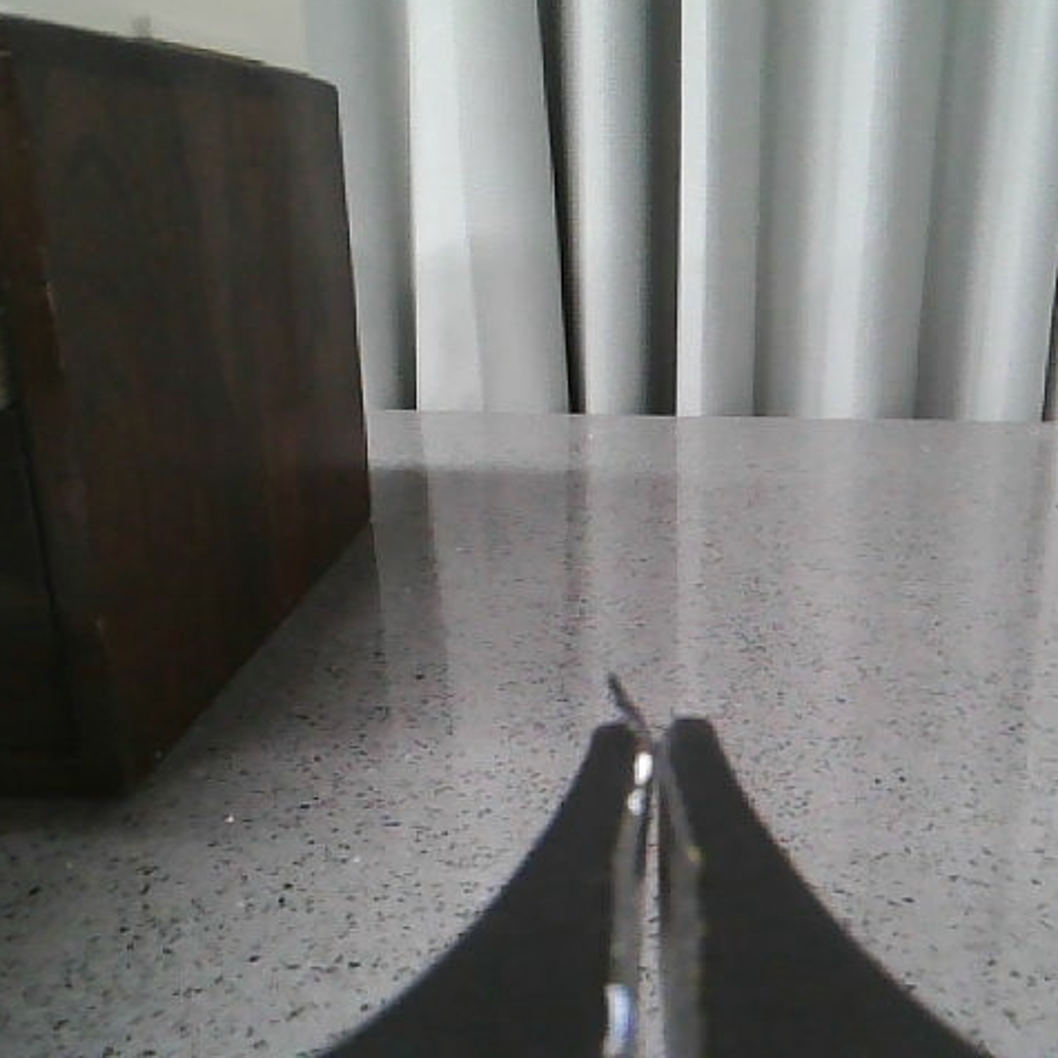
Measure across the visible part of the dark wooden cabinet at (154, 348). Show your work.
Actual size ≈ 21.0 cm
Opposite edges: (154, 43), (154, 762)
Size in pixels = 762 - 43 = 719 px
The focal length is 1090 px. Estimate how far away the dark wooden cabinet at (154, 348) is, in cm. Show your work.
Distance from the camera = focal length · actual size / size in pixels = 1090 · 21.0 / 719 = 31.8 cm
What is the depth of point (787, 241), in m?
0.741
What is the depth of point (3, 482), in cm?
28.6
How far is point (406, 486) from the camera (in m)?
0.611
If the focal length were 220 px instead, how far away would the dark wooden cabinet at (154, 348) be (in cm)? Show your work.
Distance from the camera = focal length · actual size / size in pixels = 220 · 21.0 / 719 = 6.4 cm
